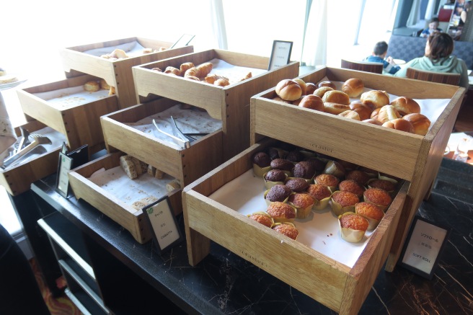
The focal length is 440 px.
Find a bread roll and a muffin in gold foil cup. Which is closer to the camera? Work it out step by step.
Bread roll: pixel (405, 106), depth ≈ 98.6 cm
Muffin in gold foil cup: pixel (352, 226), depth ≈ 83.3 cm
Compare the depths: 83.3 < 98.6
Closer: muffin in gold foil cup
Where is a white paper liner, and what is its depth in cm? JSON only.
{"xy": [307, 227], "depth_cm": 90.6}
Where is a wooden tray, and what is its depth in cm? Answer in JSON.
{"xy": [116, 67], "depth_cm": 135.0}
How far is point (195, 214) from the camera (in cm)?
88.5
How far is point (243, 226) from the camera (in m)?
0.804
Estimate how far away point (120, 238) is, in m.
1.069
